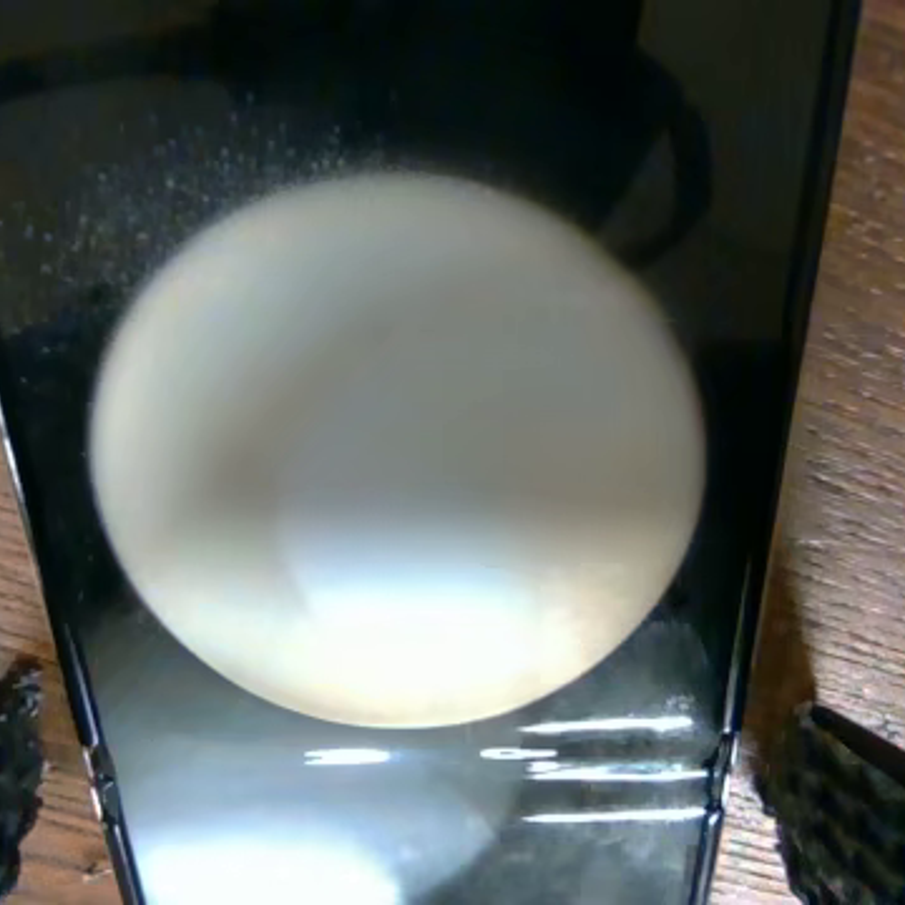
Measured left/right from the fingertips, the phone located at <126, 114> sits 0.024 m to the left.
